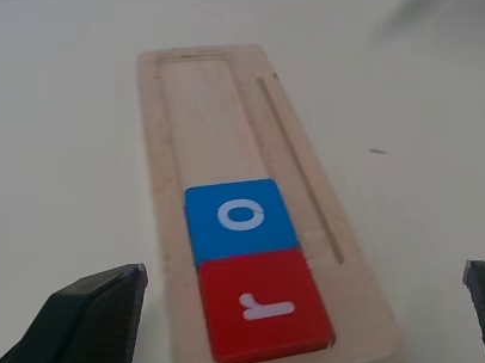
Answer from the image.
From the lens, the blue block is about 13.9 centimeters away.
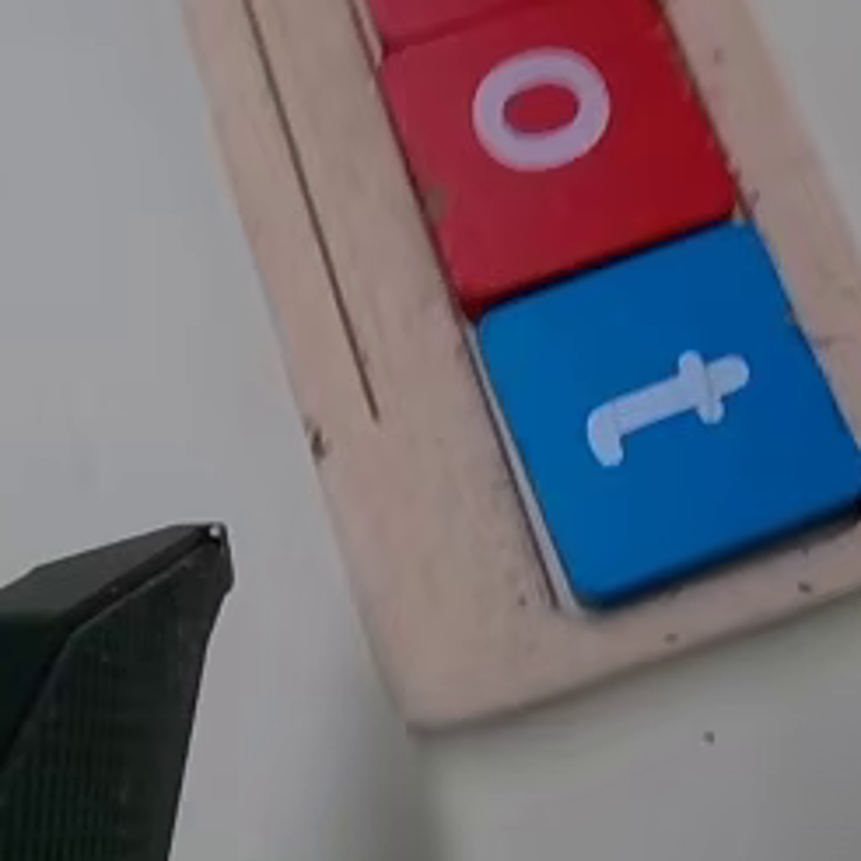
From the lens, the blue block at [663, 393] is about 13.6 centimeters away.
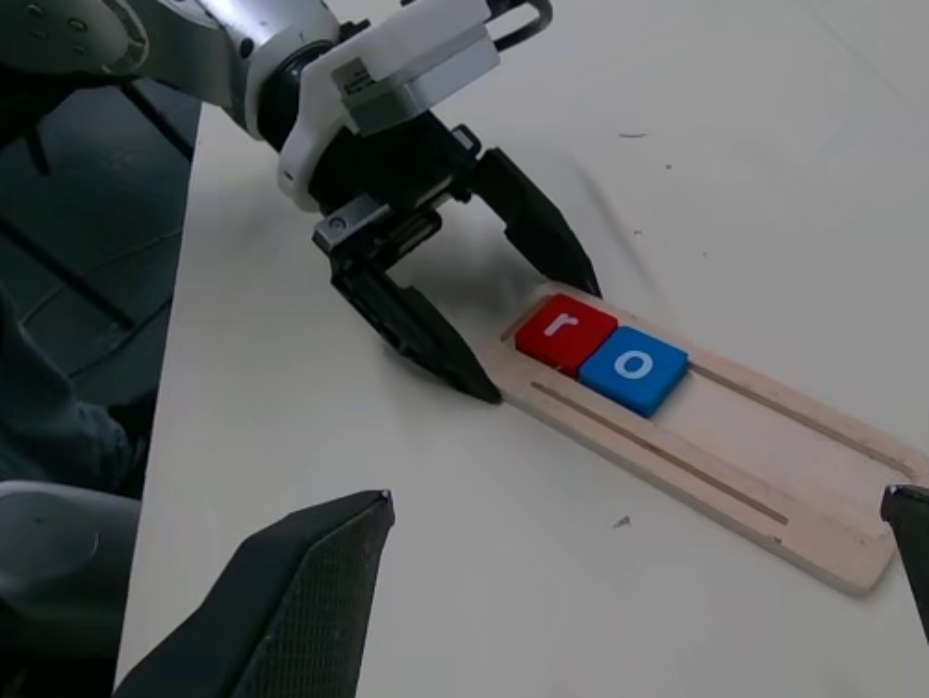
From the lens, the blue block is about 26.4 centimeters away.
